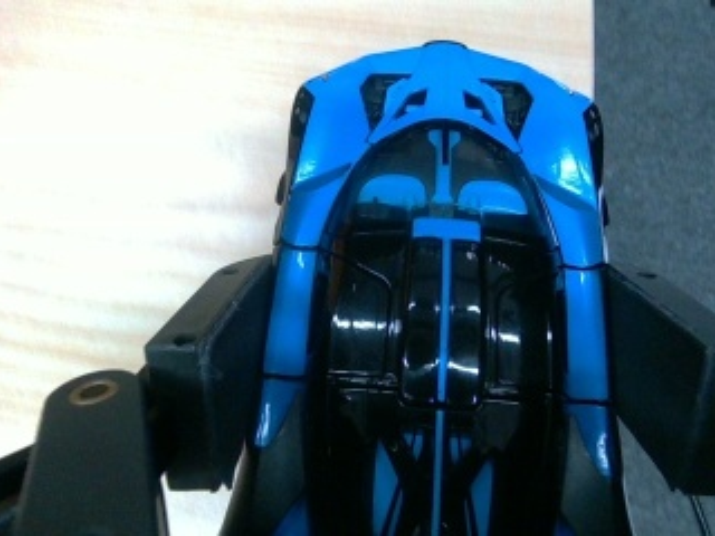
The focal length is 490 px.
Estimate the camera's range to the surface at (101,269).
5.7 in
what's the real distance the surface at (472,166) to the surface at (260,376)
2.1 in
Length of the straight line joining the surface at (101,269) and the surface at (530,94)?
4.9 in
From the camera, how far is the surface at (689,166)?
32.3 in
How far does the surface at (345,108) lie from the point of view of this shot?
3.7 in
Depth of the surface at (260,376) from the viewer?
3.2 in
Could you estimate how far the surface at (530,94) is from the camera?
3.6 in
